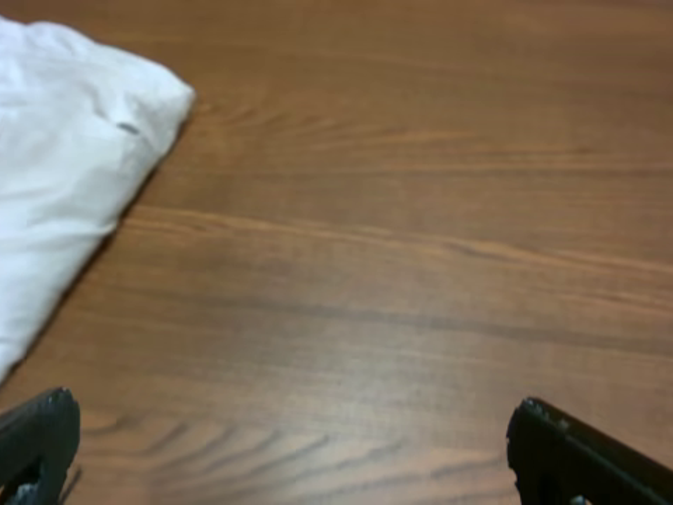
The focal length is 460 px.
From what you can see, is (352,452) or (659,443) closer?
(352,452)

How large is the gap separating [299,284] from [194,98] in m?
0.186

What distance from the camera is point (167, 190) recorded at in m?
0.368

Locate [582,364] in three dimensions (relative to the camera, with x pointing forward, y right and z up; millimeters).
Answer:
(350, 180, -82)

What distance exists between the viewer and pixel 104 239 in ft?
1.107

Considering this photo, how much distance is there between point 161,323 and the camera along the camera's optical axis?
1.030 ft

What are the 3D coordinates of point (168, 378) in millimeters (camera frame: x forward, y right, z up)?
(297, -113, -85)

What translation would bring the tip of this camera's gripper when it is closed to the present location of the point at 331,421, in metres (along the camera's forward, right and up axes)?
(0.207, 0.005, -0.078)

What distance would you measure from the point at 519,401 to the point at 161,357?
250 mm

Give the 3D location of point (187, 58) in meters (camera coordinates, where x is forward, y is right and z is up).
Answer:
(0.447, -0.151, 0.196)

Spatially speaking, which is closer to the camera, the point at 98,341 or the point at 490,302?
the point at 98,341

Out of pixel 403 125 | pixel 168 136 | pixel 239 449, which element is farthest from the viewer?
pixel 403 125

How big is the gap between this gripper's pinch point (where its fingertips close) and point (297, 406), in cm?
22.0

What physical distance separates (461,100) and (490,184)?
10.5 centimetres

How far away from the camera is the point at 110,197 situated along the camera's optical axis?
1.031 feet

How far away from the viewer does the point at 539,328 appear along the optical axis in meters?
0.358

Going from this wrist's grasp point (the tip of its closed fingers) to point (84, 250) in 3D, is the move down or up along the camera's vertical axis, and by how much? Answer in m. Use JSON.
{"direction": "up", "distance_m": 0.035}

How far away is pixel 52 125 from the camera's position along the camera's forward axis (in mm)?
315

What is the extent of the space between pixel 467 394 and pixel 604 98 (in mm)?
370

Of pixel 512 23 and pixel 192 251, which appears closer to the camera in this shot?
pixel 192 251

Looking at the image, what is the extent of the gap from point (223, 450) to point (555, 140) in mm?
409

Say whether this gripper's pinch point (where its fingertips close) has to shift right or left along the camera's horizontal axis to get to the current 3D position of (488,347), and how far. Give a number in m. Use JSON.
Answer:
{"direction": "right", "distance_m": 0.120}

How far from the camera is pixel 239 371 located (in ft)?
1.007

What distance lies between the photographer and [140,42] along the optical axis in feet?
1.472

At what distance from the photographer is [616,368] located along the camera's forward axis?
0.352 m

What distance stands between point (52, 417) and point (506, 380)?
12.32 inches

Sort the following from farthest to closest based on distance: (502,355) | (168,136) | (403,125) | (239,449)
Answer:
(403,125) > (168,136) > (502,355) > (239,449)
